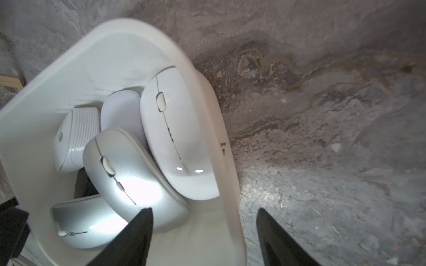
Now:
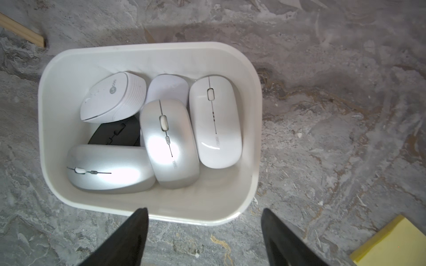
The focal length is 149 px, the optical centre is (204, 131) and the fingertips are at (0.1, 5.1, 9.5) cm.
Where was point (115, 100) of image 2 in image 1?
[65, 147]
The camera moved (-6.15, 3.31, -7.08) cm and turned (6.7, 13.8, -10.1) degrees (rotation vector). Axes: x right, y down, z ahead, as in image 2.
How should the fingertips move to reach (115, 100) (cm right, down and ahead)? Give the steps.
Match in image 1: (65, 147)
Lens distortion: small
With the camera's turn undone = (65, 147) rotated by (-6.7, -13.8, 10.1) degrees = (-29, 136)
Parallax in x = -29 - 115 = -144 px
Pixels from centre = -29 - 204 = -233 px
Depth = (focal length * move right - pixels from centre * move ahead) / parallax = (149 * (-6.15) - (-233) * (-7.08)) / (-144) = (-916.35 - 1649.64) / (-144) = -2565.99 / (-144) = 17.8 cm
Right of the camera ≈ -10.6 cm
Down from the camera ≈ -3.4 cm
From the fingertips = (right, down, depth) - fingertips = (-10.6, -3.4, 17.8) - (0.1, 5.1, 9.5) = (-10.7, -8.5, 8.3) cm
Between the fingers? no
